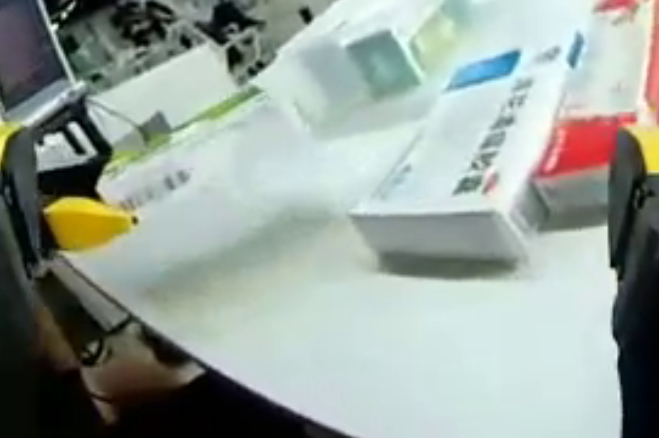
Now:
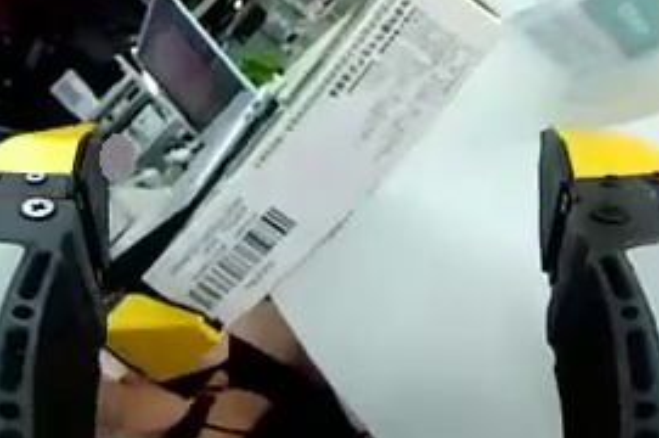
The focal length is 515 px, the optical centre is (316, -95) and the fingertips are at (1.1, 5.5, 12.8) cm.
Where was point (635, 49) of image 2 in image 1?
[381, 91]
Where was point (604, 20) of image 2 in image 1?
[361, 63]
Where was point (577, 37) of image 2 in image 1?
[340, 72]
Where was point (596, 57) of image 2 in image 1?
[352, 91]
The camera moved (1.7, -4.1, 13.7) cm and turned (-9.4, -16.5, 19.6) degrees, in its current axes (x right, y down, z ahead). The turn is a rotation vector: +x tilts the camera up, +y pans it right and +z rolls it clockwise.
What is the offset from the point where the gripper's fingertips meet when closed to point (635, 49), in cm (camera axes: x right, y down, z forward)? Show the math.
Same point in image 1: (381, 91)
Lens distortion: too large to triangulate
Estimated depth ≈ 24.9 cm
Right of the camera ≈ 18.5 cm
Down from the camera ≈ 8.4 cm
Offset = (right, down, depth) − fingertips = (18.5, 8.4, 24.9) − (1.1, 5.5, 12.8) = (17.4, 2.9, 12.1) cm
Between the fingers? no
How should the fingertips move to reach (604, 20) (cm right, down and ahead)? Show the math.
Same point in image 1: (361, 63)
Lens distortion: too large to triangulate
Estimated depth ≈ 25.3 cm
Right of the camera ≈ 16.2 cm
Down from the camera ≈ 6.5 cm
Offset = (right, down, depth) − fingertips = (16.2, 6.5, 25.3) − (1.1, 5.5, 12.8) = (15.1, 1.0, 12.5) cm
Between the fingers? no
